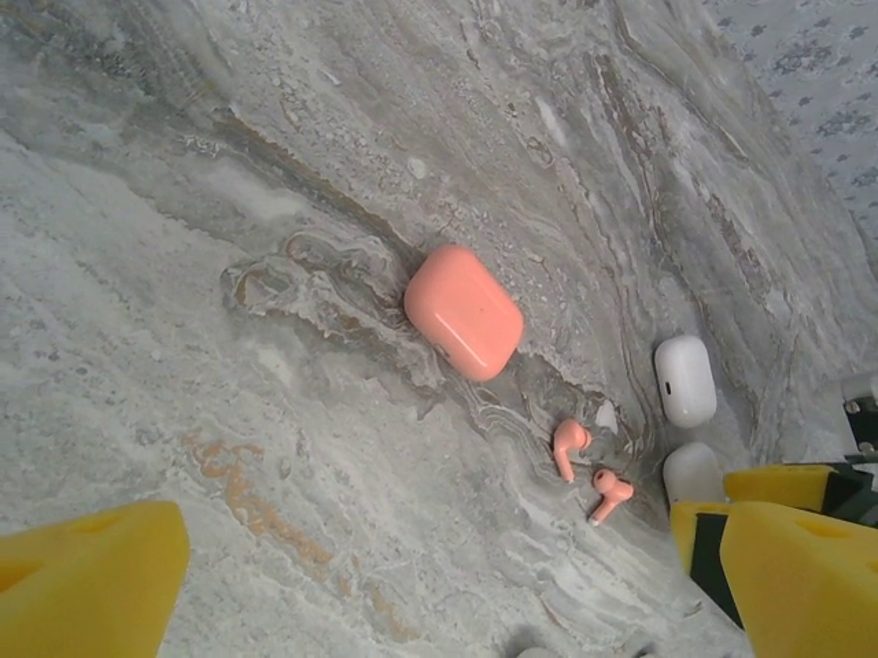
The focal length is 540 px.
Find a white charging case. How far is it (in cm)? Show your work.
Location: (687, 387)
Edges: (676, 338), (695, 425)
Apparent span = sqrt((695 - 676)^2 + (425 - 338)^2) = 89 px
Physical span ≈ 5.8 cm
Depth = focal length * physical span / apparent span = 540 * 5.8 / 89 = 35.2 cm
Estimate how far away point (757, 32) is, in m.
0.53
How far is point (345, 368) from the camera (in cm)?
21.7
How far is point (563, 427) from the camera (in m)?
0.28
